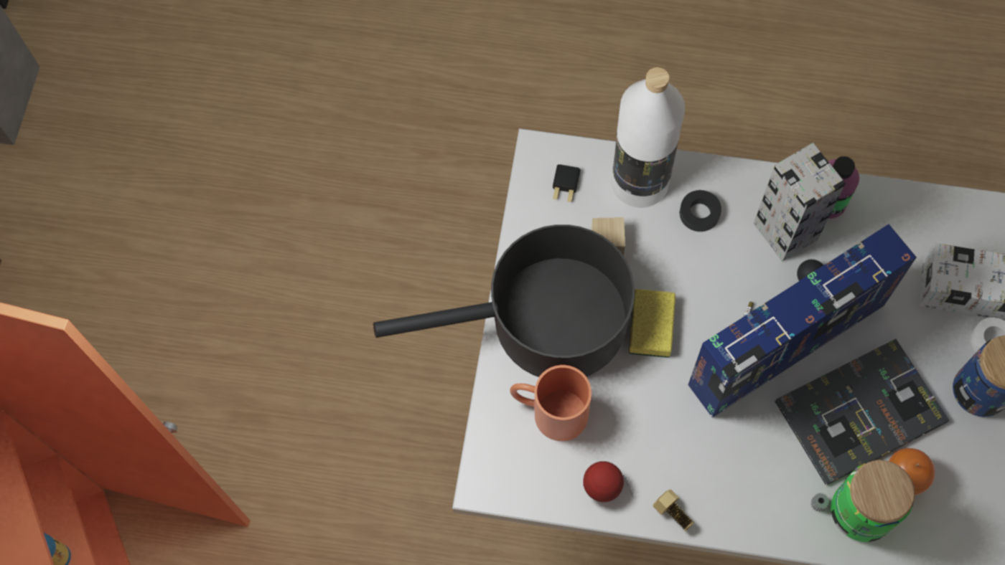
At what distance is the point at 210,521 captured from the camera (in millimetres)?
2753

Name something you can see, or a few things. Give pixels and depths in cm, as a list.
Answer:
- ball [603, 481]: 185.0 cm
- bolt [672, 509]: 186.8 cm

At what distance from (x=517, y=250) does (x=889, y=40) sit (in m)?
1.560

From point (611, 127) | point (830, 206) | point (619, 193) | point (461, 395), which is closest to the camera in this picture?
point (830, 206)

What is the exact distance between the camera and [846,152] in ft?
9.958

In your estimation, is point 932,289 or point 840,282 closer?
point 840,282

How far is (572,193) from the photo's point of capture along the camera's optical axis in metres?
2.062

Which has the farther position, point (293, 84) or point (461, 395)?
point (293, 84)

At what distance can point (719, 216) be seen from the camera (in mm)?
2035

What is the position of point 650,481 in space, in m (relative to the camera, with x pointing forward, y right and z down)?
(1.906, 0.207, 0.279)

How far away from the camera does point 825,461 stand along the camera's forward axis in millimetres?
1902

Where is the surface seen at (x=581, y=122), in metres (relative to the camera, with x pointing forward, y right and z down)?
(3.077, 0.179, -0.362)

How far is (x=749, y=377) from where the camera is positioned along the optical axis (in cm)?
184.5

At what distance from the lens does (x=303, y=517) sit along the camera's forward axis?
9.031 feet

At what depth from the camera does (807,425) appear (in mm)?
1921

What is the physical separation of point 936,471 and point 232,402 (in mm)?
1503

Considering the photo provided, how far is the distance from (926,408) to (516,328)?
593 millimetres

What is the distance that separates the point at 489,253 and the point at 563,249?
38.14 inches
